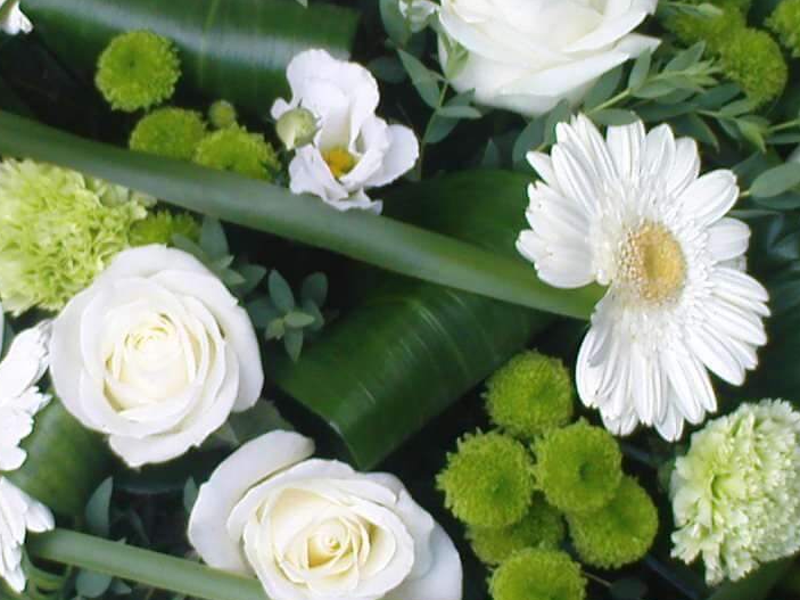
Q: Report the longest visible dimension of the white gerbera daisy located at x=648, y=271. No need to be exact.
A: 4 inches.
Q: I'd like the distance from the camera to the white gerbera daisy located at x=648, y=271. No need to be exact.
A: 26 inches.
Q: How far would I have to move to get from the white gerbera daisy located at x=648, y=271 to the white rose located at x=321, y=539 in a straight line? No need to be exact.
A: 5 inches.
